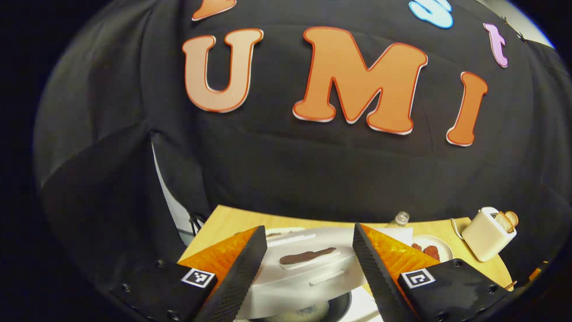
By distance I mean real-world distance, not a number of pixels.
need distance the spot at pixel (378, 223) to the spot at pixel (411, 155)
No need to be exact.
13 inches.

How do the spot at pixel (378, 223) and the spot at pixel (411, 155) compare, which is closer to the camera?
The spot at pixel (411, 155).

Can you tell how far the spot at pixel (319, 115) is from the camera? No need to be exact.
19 inches.

